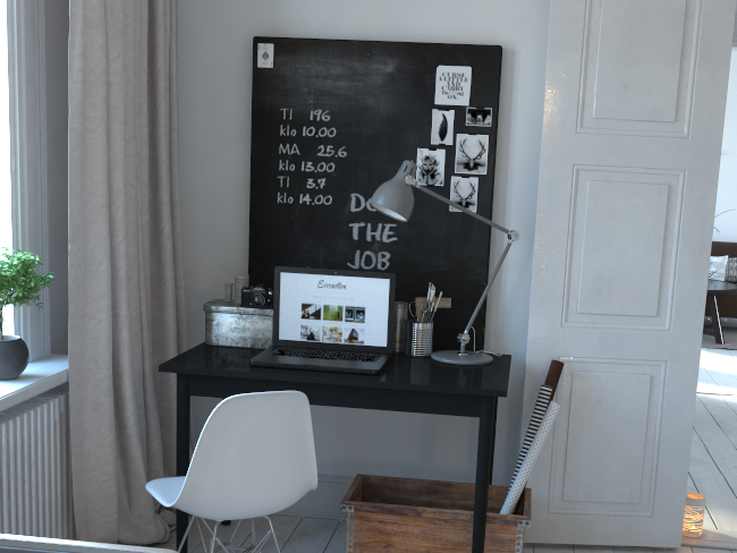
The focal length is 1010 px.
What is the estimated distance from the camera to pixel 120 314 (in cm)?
343

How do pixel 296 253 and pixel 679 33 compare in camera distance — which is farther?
pixel 296 253

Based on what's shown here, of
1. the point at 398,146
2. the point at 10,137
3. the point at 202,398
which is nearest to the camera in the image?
the point at 10,137

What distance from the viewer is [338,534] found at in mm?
3941

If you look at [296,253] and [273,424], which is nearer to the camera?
[273,424]

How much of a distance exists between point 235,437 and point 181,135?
1.68 meters

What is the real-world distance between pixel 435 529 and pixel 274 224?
4.44ft

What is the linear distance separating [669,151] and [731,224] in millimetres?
7318

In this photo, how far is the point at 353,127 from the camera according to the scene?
3.91 m

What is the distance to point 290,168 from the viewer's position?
3965 mm

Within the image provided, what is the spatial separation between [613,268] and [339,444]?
1.32m

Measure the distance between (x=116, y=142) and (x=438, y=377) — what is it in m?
1.31

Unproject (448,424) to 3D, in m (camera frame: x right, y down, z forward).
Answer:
(0.32, 0.60, 4.03)

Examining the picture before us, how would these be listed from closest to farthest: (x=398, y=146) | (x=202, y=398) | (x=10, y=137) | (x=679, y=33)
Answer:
(x=10, y=137)
(x=679, y=33)
(x=398, y=146)
(x=202, y=398)

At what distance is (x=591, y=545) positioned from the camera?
12.8 feet

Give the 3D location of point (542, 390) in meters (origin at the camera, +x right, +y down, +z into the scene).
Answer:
(0.64, 0.42, 3.65)

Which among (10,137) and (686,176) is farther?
(686,176)

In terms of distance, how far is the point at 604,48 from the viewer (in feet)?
12.0

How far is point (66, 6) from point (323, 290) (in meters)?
1.31

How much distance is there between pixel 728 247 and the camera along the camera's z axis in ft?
33.7

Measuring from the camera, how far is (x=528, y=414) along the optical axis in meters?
3.79

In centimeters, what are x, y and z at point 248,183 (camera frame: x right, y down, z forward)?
(-47, -37, 406)

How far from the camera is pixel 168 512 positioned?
3.88 meters
